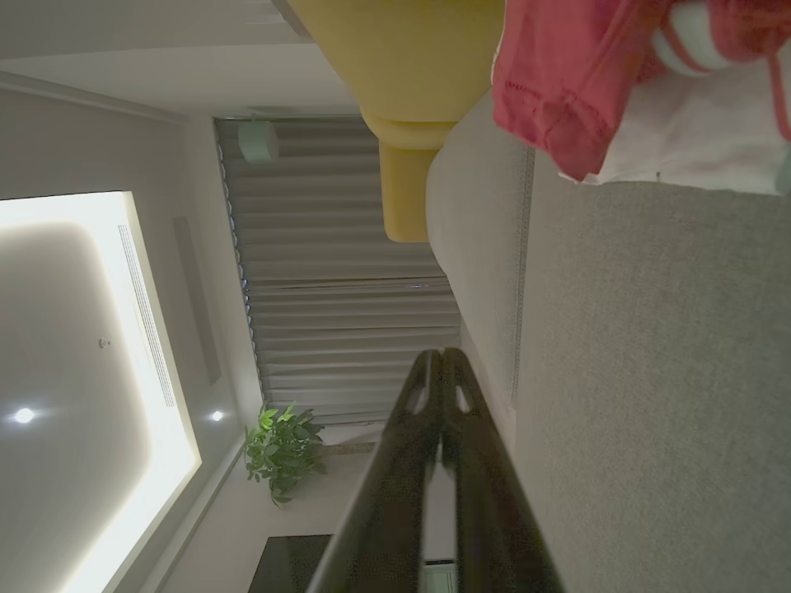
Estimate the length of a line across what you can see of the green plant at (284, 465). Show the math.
Real span ≈ 72.7 cm
Opposite edges: (283, 414), (286, 502)
Span in pixels = √((286 - 283)² + (502 - 414)²) = 88 px
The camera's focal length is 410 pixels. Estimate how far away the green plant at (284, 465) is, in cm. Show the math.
Distance = focal length · real span / span in pixels = 410 · 72.7 / 88 = 338.7 cm
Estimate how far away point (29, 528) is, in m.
2.027
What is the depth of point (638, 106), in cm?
16.8
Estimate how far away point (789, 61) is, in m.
0.104
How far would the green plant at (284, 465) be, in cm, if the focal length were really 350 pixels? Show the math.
Distance = focal length · real span / span in pixels = 350 · 72.7 / 88 = 289.1 cm
